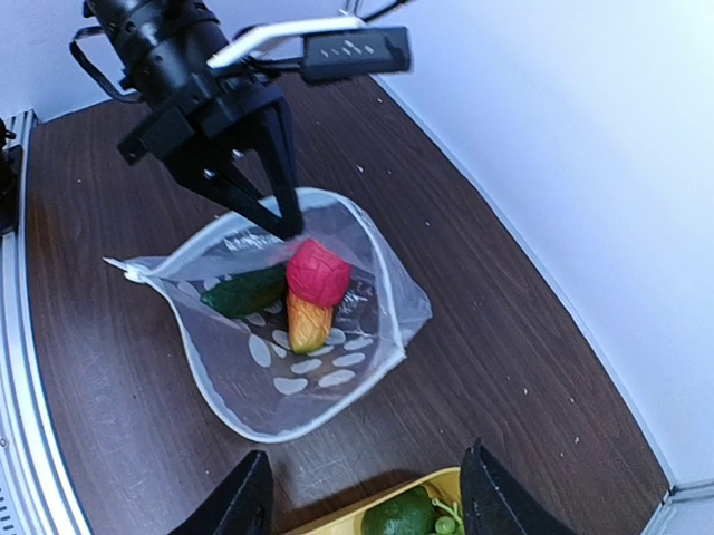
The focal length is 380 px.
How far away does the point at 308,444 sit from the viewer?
36.8 cm

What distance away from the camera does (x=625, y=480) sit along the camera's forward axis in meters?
0.406

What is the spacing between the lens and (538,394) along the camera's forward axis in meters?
0.454

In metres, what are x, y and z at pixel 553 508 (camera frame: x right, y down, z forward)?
(0.245, 0.312, 0.372)

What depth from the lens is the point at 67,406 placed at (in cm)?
31.4

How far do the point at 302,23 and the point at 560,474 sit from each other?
1.783 ft

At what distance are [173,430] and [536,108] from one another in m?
0.640

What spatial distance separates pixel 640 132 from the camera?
378mm

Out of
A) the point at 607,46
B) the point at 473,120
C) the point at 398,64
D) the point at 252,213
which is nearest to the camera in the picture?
the point at 398,64

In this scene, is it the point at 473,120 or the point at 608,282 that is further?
the point at 473,120

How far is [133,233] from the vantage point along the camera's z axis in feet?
1.453

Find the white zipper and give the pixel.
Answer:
(193, 369)

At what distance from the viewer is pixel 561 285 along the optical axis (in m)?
0.567

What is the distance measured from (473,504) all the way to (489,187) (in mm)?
623

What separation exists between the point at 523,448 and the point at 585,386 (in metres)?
0.152

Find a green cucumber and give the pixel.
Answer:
(245, 292)

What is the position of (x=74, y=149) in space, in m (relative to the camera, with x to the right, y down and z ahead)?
(-0.486, -0.194, 0.489)

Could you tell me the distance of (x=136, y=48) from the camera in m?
0.146
